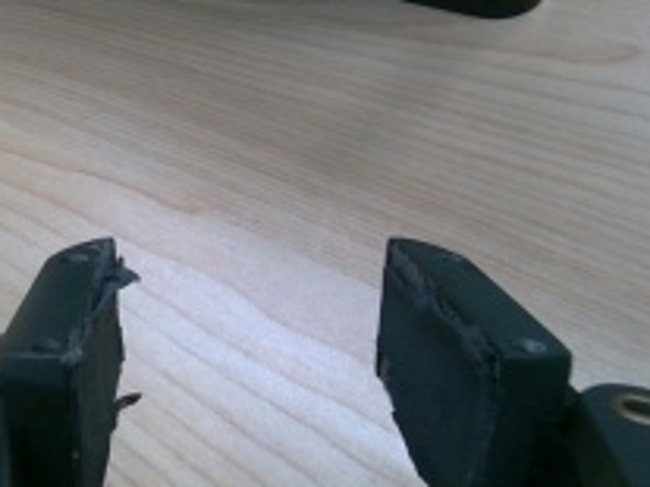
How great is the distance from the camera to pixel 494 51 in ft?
0.695

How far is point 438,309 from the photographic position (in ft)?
0.285

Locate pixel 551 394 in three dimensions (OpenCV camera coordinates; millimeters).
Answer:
(23, 16, 77)

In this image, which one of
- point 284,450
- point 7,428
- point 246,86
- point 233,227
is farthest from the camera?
point 246,86

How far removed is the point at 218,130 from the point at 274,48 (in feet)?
0.118

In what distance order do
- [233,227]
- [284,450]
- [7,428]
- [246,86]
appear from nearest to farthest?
1. [7,428]
2. [284,450]
3. [233,227]
4. [246,86]

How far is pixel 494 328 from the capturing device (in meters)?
0.080

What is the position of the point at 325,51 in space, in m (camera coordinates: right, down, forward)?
(-0.001, -0.061, 0.221)

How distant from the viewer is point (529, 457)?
7.9cm

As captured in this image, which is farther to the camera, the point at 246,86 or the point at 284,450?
the point at 246,86

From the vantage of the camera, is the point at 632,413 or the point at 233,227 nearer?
the point at 632,413

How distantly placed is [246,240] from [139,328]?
0.038 m

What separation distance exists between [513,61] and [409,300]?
134 mm

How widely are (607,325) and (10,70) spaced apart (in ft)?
0.687

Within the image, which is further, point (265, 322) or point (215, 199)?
point (215, 199)

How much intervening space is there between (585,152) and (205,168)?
0.102 m

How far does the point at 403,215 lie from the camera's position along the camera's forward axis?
188mm

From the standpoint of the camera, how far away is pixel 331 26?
8.90 inches

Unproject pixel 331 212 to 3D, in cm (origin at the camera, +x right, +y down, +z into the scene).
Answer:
(0.1, -0.8, 19.1)

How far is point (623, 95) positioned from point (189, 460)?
0.483 feet

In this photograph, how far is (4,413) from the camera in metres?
0.063

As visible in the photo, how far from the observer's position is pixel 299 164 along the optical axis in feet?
0.656

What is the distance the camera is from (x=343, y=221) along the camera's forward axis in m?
0.189
